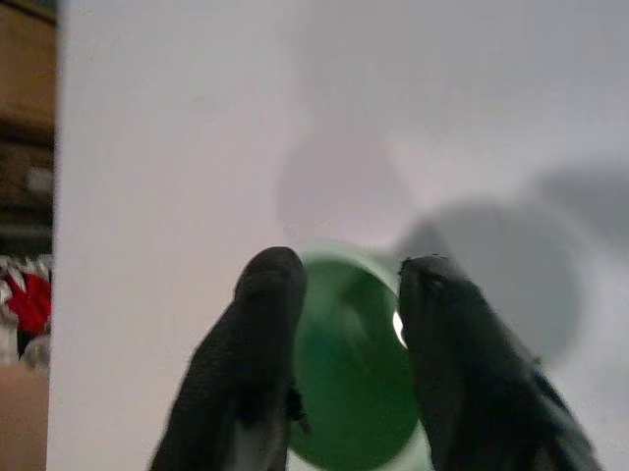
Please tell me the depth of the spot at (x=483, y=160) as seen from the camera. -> ~19.6 centimeters
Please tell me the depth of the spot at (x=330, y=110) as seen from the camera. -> ~24.9 centimeters
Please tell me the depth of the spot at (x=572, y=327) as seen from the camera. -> ~17.7 centimeters
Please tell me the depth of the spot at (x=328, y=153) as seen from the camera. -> ~25.0 centimeters
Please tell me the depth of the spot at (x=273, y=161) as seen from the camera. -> ~27.6 centimeters
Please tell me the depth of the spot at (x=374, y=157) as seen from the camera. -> ~23.2 centimeters
